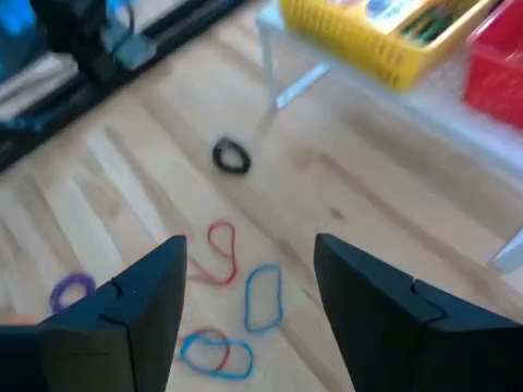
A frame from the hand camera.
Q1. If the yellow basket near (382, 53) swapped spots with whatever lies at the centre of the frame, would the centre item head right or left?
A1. right

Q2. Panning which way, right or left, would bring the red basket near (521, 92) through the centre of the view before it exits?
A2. right

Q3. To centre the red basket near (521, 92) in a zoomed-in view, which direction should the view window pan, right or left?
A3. right

